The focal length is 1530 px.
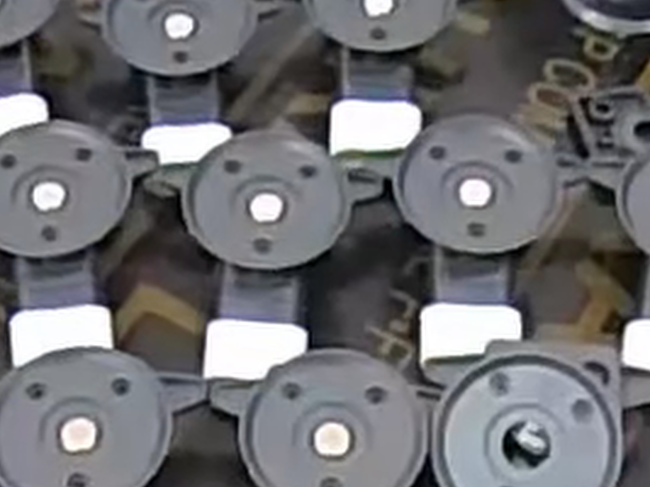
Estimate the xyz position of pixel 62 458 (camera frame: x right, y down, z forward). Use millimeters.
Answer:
(-61, 50, 354)

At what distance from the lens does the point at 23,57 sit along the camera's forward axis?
1.463 ft

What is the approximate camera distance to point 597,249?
0.43 metres

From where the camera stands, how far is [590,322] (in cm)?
41.4

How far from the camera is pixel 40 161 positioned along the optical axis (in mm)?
405

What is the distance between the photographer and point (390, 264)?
0.44 metres

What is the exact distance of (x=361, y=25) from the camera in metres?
0.44

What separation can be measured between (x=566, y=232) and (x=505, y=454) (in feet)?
0.30

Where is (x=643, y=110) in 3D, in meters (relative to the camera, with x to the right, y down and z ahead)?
(0.093, -0.039, 0.451)

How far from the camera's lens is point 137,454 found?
0.36 m

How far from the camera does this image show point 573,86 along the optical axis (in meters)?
0.46

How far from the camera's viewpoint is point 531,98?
1.513 feet

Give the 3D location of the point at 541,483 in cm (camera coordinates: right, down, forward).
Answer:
(5.1, 5.6, 35.8)

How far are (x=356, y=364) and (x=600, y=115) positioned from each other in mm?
130

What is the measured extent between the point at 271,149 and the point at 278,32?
0.253 feet
